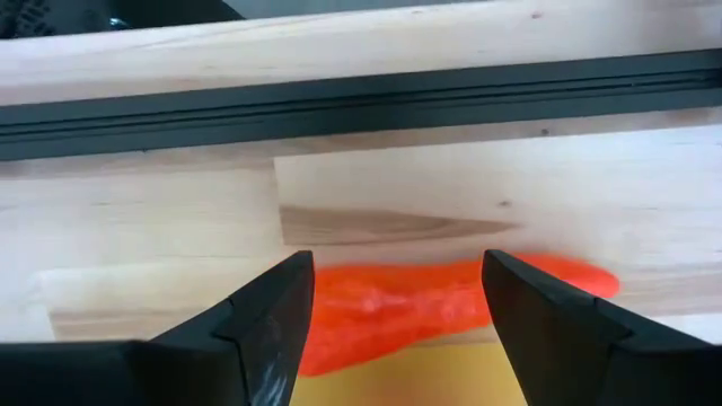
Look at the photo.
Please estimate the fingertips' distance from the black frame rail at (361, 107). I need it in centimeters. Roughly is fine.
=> approximately 6 cm
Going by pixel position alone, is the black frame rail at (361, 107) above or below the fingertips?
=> above
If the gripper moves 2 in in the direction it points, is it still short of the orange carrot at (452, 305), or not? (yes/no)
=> no
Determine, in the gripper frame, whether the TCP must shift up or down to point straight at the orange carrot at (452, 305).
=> down
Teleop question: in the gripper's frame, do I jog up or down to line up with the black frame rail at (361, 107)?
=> up
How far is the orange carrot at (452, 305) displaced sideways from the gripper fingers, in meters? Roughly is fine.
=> right: 0.03 m
